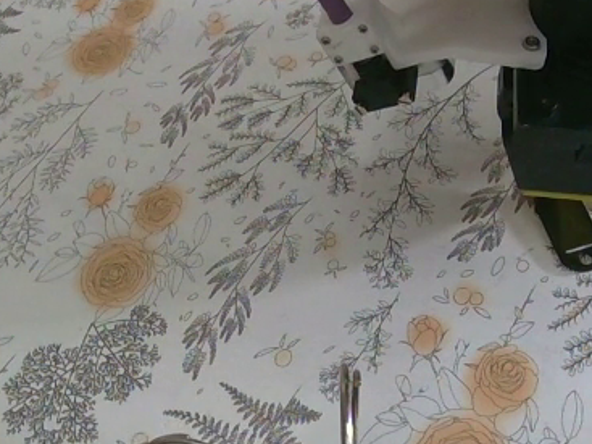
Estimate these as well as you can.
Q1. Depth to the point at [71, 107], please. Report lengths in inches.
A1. around 16.0in

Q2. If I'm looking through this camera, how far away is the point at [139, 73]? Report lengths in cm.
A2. around 41.0cm

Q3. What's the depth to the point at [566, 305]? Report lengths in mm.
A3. around 273mm

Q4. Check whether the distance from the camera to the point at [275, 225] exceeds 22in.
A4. no

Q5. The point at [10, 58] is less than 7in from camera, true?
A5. no

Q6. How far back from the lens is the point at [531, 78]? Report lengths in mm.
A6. around 213mm

